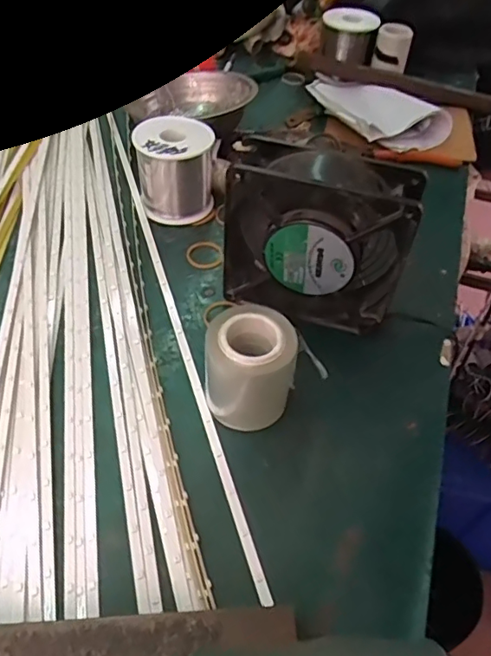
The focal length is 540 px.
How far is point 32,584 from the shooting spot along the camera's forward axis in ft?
0.894

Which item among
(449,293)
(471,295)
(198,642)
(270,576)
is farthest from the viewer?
(471,295)

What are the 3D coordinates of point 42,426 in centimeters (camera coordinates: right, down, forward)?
(-12.4, 6.1, 32.8)

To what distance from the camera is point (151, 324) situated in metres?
0.391

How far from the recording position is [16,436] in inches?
12.84

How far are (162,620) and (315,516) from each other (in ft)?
0.342

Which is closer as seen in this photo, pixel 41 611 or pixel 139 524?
pixel 41 611

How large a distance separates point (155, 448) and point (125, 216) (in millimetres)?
228

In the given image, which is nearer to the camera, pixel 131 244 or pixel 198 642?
pixel 198 642

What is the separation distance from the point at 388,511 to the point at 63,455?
0.198 m

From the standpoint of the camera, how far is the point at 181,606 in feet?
0.890

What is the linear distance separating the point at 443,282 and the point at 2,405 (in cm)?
34.2

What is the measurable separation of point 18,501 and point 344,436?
0.660 feet

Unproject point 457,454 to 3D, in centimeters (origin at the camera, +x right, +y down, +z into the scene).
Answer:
(34.6, 20.6, 87.1)

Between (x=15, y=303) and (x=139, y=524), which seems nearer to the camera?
(x=139, y=524)

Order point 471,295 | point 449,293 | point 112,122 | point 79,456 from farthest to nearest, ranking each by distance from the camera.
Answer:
point 471,295
point 112,122
point 449,293
point 79,456

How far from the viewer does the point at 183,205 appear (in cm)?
47.5

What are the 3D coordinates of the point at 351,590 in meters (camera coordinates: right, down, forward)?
(0.055, 0.138, 0.278)

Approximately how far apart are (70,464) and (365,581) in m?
0.181

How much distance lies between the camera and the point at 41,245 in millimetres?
435

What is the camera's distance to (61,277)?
416 mm

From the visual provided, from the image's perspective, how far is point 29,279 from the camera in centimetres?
40.7

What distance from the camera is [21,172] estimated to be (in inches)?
19.41
